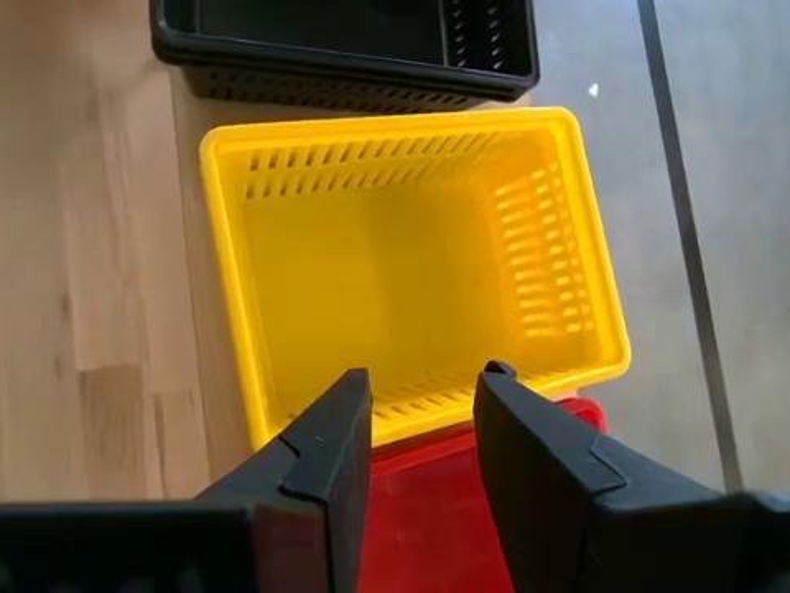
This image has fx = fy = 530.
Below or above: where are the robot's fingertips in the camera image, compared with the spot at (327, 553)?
above
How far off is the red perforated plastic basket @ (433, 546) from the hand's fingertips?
177mm
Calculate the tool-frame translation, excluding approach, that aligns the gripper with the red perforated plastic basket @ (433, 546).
18mm to the right, 145mm down
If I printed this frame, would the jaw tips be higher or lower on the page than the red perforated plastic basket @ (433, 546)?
higher
